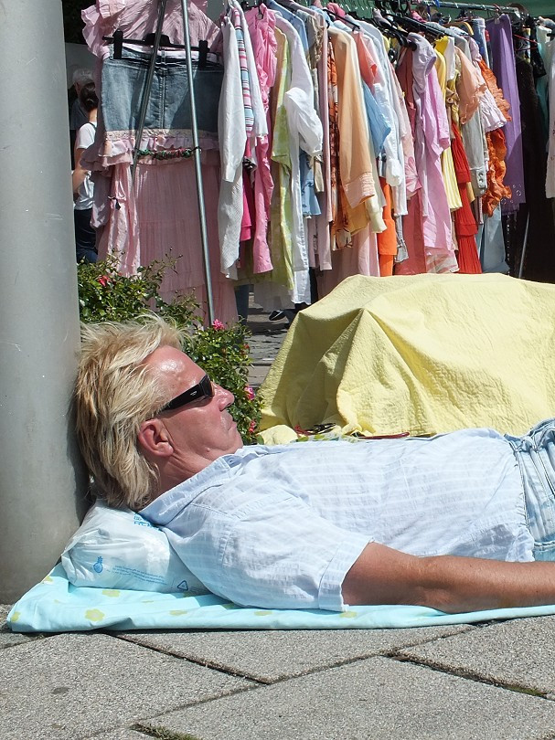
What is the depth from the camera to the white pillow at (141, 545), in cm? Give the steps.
Opposite edges: (65, 574), (202, 584)
Real size parallel to the image plane ≈ 31.6 cm
Apparent size = √((202 - 65)² + (584 - 574)²) = 137 px
Focal length ≈ 2300 px
Depth = focal length · real size / apparent size = 2300 · 31.6 / 137 = 530.5 cm
